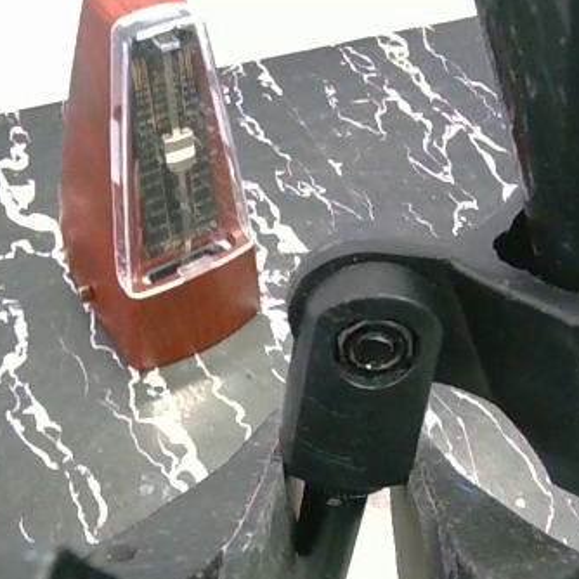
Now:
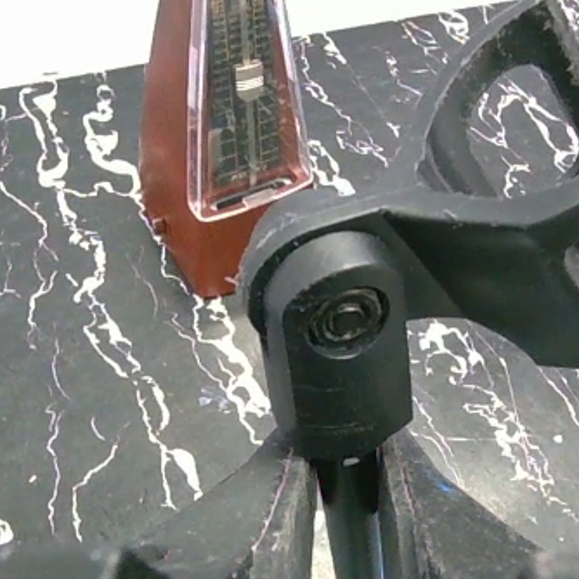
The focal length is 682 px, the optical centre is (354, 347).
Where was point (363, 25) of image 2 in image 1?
[298, 51]
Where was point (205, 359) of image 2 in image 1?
[144, 442]
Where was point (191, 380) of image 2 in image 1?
[130, 467]
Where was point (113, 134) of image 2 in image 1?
[30, 184]
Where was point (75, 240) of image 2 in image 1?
out of view
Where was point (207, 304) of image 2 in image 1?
[143, 377]
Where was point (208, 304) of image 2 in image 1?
[145, 377]
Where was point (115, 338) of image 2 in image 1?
[42, 424]
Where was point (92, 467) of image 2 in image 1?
hidden
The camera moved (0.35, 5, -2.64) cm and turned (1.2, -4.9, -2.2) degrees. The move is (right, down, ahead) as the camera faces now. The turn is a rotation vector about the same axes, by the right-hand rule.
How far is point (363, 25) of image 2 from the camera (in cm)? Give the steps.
Match in image 1: (298, 51)
Lens distortion: small
Corrected for the turn = (298, 51) rotated by (-1.2, 4.9, 2.2) degrees = (368, 68)
Disparity in y = 68 - 25 = 43 px
Pixels from centre = 68 - 347 = -279 px
Depth = (focal length * move down - pixels from centre * move ahead) / disparity = (682 * 5 - (-279) * (-2.64)) / 43 = (3410 - 736.56) / 43 = 2673.44 / 43 = 62.2 cm
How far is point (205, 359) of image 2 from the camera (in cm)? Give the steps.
Match in image 1: (144, 442)
Lens distortion: small
Corrected for the turn = (144, 442) rotated by (-1.2, 4.9, 2.2) degrees = (202, 447)
Disparity in y = 447 - 359 = 88 px
Pixels from centre = 447 - 347 = 100 px
Depth = (focal length * move down - pixels from centre * move ahead) / disparity = (682 * 5 - 100 * (-2.64)) / 88 = (3410 - (-264)) / 88 = 3674 / 88 = 41.8 cm
